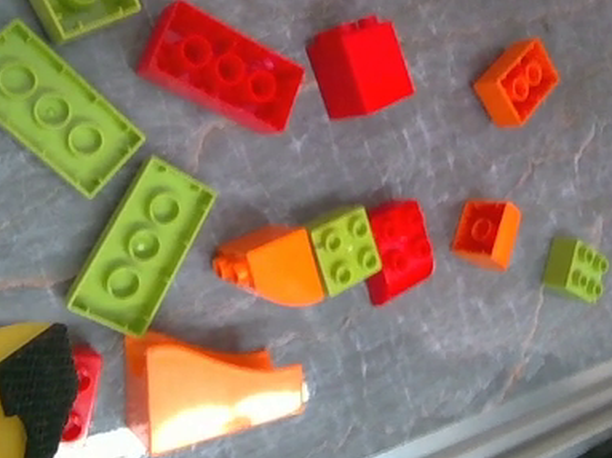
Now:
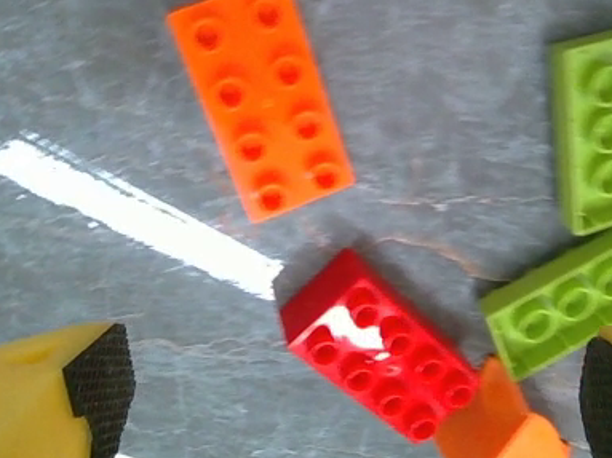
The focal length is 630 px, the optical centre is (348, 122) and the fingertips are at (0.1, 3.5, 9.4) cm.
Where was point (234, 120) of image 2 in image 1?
out of view
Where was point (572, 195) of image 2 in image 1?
[70, 171]
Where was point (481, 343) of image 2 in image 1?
[101, 331]
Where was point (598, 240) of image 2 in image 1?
[130, 189]
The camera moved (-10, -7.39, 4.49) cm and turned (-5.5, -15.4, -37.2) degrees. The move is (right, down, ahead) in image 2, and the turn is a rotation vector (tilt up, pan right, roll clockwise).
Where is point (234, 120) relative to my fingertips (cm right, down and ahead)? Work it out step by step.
Match in image 1: out of view, so can't triangulate
Depth by eye ≈ 16.7 cm
Right of the camera = (x - centre x) × depth / focal length = (234 - 348) × 16.7 / 630 = -3.0 cm
Down from the camera = (y - centre y) × depth / focal length = (120 - 122) × 16.7 / 630 = -0.1 cm
Offset = (right, down, depth) - fingertips = (-3.0, -0.1, 16.7) - (0.1, 3.5, 9.4) = (-3.1, -3.6, 7.3) cm
If I closed now, would that point be between the fingertips? no
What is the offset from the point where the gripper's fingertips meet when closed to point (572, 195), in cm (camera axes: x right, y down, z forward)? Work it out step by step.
Match in image 1: (70, 171)
Lens distortion: small
Without the rotation = (70, 171) rotated by (5.5, 15.4, 37.2) degrees = (286, -2)
Parallax in x = 286 - 572 = -286 px
Pixels from centre = 286 - 348 = -62 px
Depth = (focal length × move right - pixels from centre × move ahead) / parallax = (630 × (-10) - (-62) × 4.49) / (-286) = (-6300 - (-278.38)) / (-286) = -6021.62 / (-286) = 21.1 cm
Right of the camera = (x - centre x) × depth / focal length = (572 - 348) × 21.1 / 630 = 7.5 cm
Down from the camera = (y - centre y) × depth / focal length = (195 - 122) × 21.1 / 630 = 2.4 cm
Offset = (right, down, depth) - fingertips = (7.5, 2.4, 21.1) - (0.1, 3.5, 9.4) = (7.4, -1.1, 11.7) cm
If I closed now, would that point be between the fingertips? no
